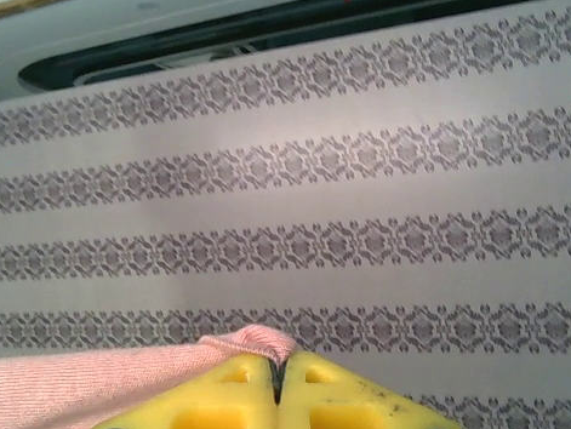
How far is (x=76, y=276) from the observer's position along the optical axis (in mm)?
903

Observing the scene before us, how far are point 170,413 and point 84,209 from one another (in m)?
0.900

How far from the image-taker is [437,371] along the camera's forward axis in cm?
73.2

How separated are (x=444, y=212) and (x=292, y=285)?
10.41 inches

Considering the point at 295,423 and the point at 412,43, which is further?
the point at 412,43

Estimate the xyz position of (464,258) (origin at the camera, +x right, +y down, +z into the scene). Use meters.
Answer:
(0.267, 0.066, 0.716)

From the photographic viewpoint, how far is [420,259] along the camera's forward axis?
0.732 metres

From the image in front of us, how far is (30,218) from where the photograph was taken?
925mm

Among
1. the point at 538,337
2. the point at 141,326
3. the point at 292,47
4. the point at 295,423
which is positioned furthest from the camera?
the point at 141,326

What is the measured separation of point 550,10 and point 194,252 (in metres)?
0.665

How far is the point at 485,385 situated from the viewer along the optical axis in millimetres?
714

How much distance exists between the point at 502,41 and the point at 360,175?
0.924 feet

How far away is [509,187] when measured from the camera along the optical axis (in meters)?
0.695

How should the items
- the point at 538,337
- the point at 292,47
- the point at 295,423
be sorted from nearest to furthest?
the point at 295,423
the point at 538,337
the point at 292,47

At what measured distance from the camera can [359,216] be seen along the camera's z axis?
2.473 feet

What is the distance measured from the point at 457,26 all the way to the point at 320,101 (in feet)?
0.758

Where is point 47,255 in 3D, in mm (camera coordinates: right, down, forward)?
(-463, 79, 919)

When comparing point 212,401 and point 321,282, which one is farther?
point 321,282

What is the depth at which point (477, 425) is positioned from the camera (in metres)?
0.718

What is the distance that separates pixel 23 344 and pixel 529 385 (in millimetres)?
906

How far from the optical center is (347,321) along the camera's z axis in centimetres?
76.5

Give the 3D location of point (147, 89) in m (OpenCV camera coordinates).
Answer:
(-0.249, -0.226, 0.844)
